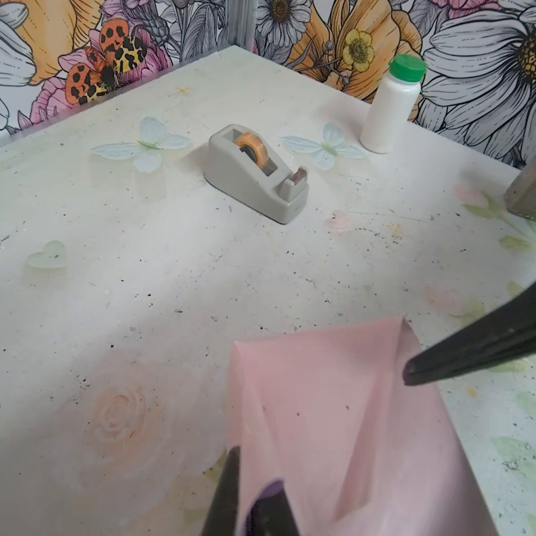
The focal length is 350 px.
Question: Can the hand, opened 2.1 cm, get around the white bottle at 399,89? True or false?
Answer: false

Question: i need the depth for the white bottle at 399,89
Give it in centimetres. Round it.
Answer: approx. 43 cm

